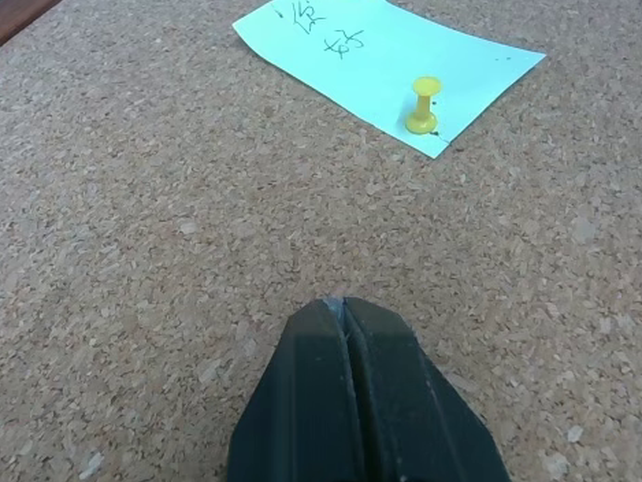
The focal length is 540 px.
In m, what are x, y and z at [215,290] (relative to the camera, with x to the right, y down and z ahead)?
(-0.022, 0.010, 0.109)

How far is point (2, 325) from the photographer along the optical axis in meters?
0.104

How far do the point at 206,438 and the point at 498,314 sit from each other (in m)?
0.060

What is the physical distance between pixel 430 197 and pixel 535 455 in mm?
59

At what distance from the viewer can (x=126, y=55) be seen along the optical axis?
16.2 centimetres

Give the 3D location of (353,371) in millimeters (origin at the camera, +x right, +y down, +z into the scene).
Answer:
(5, 18, 75)

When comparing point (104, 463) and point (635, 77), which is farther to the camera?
point (635, 77)

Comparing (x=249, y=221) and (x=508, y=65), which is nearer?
(x=249, y=221)

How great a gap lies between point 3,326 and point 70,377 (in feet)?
0.066

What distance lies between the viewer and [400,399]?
6.9cm

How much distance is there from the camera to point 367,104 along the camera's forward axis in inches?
5.72

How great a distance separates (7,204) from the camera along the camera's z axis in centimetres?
12.4

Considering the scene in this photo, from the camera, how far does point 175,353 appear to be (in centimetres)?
10.0

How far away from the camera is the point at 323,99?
0.484 ft

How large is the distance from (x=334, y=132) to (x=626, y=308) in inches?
3.01

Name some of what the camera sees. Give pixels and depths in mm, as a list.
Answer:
- green note (382,52): 160 mm

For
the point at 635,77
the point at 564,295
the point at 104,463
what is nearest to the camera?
the point at 104,463

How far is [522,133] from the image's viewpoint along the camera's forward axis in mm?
138
